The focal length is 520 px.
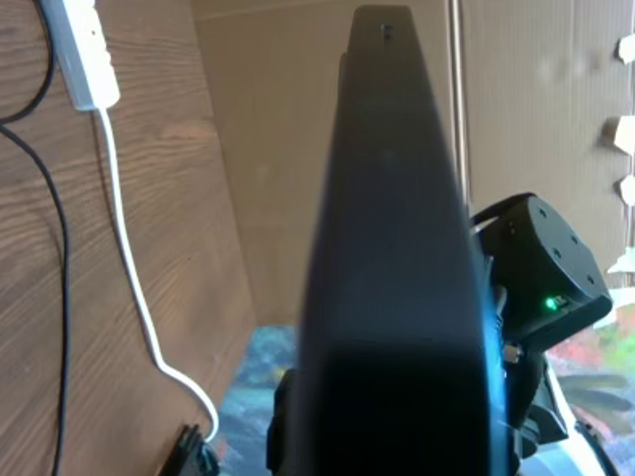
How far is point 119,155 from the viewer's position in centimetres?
61.2

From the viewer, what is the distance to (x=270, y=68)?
3.026 feet

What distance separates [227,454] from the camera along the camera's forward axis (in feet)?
2.72

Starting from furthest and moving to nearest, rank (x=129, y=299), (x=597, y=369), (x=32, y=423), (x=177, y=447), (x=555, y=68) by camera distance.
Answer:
(x=597, y=369)
(x=555, y=68)
(x=177, y=447)
(x=129, y=299)
(x=32, y=423)

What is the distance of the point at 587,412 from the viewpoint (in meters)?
1.04

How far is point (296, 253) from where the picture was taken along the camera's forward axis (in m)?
1.02

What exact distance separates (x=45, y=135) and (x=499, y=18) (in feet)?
2.29

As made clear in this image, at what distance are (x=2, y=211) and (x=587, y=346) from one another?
39.18 inches

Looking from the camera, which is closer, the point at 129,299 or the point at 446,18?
the point at 129,299

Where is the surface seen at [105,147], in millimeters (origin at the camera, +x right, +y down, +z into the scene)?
(-230, -99, 583)

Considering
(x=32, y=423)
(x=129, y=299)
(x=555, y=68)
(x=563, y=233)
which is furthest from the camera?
(x=555, y=68)

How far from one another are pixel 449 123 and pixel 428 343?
91.2cm

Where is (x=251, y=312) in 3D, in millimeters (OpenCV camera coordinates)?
(-130, 150, 1049)

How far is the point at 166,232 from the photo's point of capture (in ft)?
2.32

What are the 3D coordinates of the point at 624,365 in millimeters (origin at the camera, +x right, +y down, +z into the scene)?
(610, 254, 993)

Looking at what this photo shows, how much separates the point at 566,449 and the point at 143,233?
1.676 feet

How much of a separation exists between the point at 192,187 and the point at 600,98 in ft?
2.24

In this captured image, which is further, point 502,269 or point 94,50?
point 94,50

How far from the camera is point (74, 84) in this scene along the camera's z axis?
52.4 centimetres

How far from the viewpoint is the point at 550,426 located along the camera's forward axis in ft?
1.01

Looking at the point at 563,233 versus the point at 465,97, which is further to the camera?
the point at 465,97

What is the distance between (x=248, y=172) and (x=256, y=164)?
2.2cm

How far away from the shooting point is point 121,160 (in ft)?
2.02
